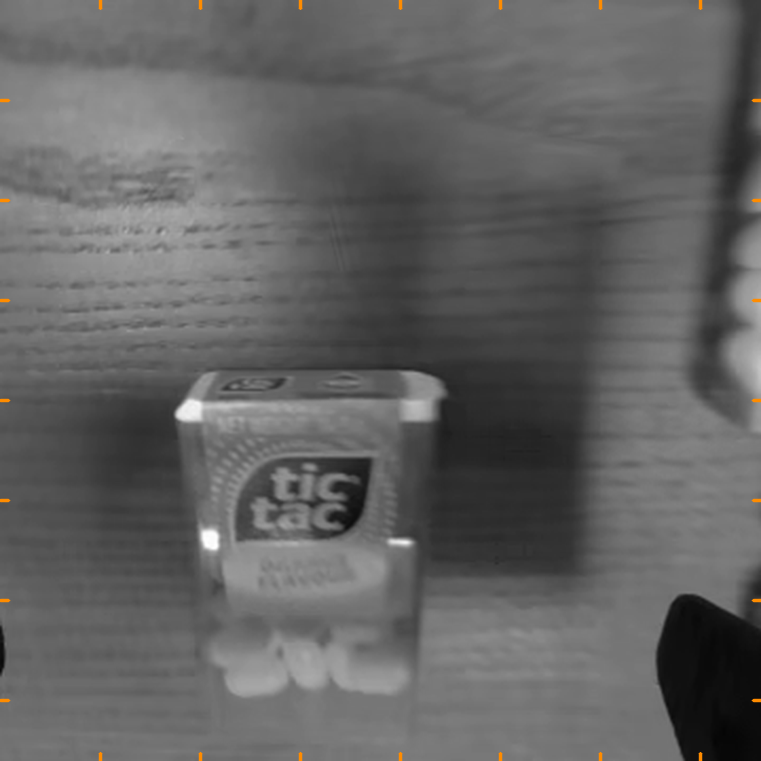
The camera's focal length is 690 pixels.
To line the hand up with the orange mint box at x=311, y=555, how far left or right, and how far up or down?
Left by 0.2 centimetres, then up by 0.5 centimetres

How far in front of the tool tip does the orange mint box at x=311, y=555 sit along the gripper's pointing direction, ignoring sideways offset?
Roughly 1.1 centimetres

